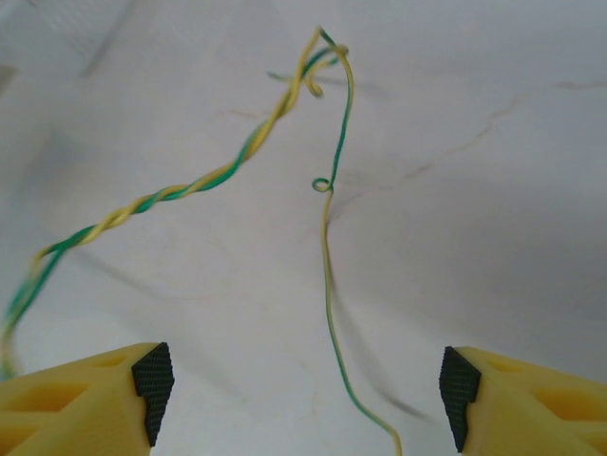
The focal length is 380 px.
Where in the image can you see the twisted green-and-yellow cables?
(190, 188)

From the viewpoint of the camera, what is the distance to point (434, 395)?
0.192 meters

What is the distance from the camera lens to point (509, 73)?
0.243 metres

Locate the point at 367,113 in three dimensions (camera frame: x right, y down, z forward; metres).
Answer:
(0.047, -0.083, 0.273)

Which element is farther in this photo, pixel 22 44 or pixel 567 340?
pixel 22 44

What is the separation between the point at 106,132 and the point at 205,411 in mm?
299

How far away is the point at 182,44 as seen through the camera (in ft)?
1.295

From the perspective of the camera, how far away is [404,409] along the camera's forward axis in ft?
0.638

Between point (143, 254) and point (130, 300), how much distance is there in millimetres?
38

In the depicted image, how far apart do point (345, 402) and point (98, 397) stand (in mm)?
167

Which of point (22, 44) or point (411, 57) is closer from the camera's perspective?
point (411, 57)

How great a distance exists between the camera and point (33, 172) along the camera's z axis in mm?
409

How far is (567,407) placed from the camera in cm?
7.1

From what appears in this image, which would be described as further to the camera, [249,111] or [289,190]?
[249,111]

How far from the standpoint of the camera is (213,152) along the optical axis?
31.6 cm

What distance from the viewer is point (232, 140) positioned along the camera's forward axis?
313mm

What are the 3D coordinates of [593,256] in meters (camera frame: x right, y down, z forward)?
(0.146, 0.014, 0.189)

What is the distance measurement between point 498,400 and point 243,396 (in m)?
0.190
